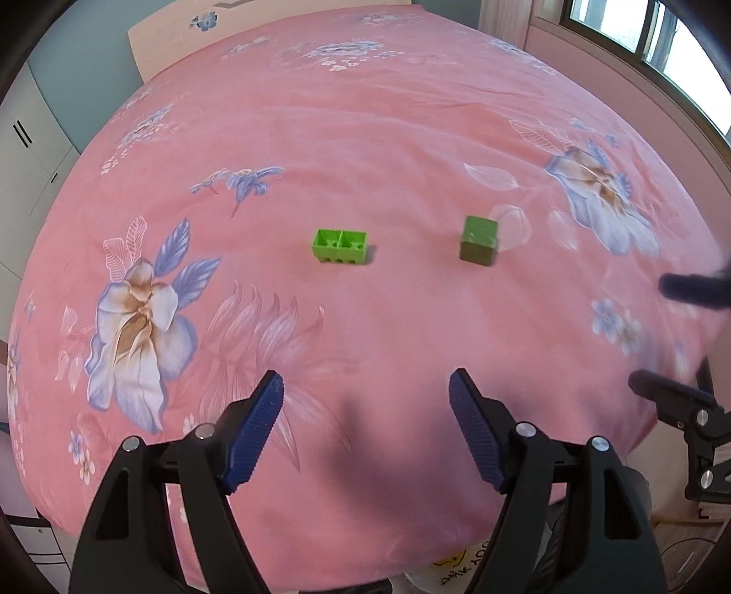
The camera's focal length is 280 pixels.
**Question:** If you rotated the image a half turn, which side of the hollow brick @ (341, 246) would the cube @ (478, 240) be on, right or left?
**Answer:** left

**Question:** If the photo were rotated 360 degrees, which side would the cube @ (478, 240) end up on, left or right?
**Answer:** right

